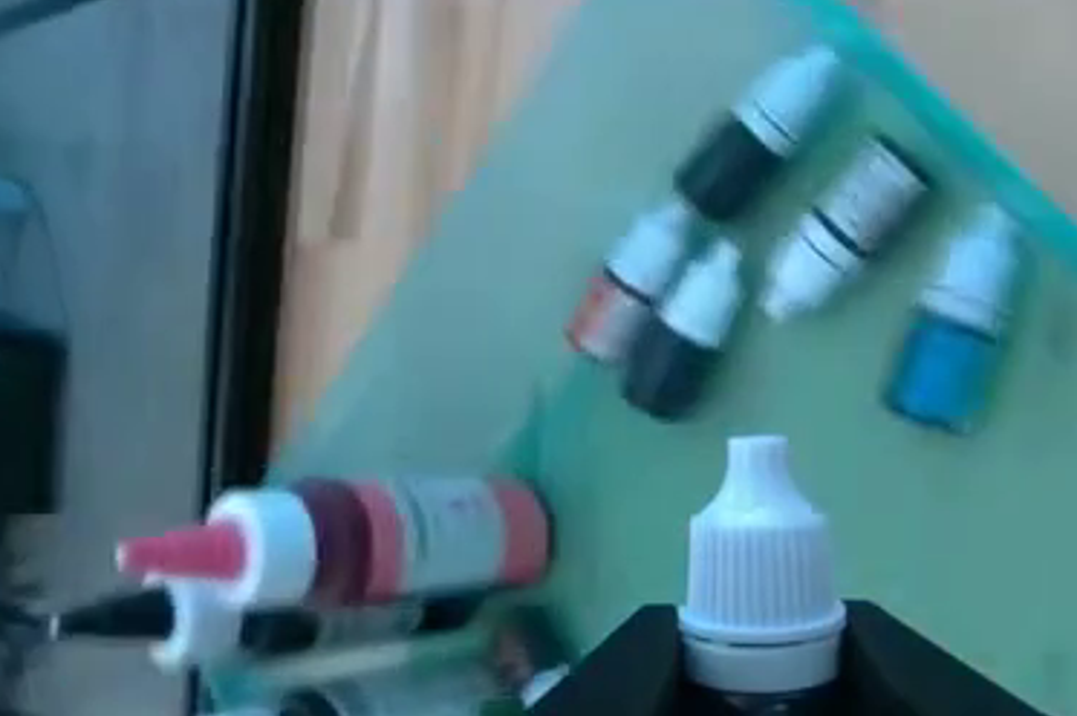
What does the white cap near (766, 610) measure lengthwise? Approx. 2.6 cm.
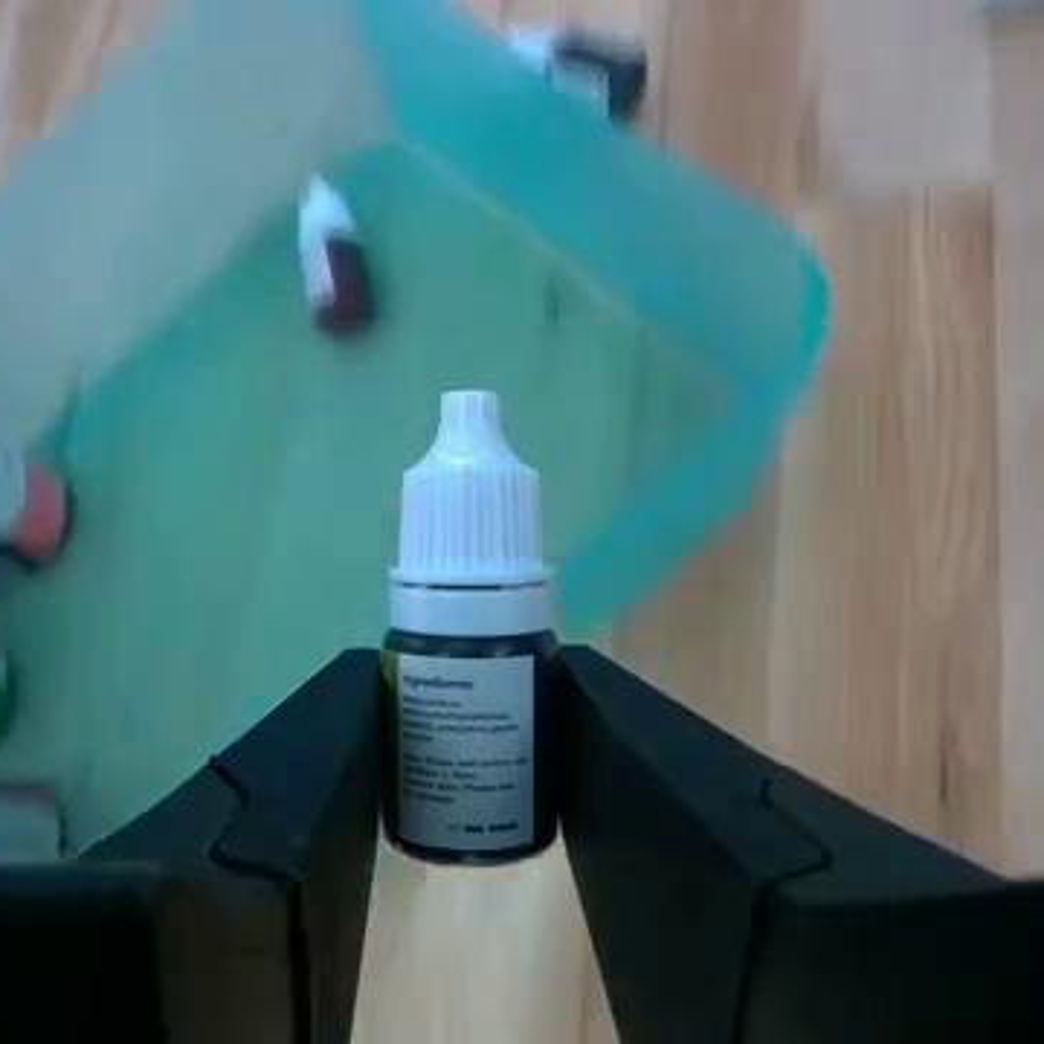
What does the small bottle near (468, 651) measure lengthwise? Approx. 4.7 cm.
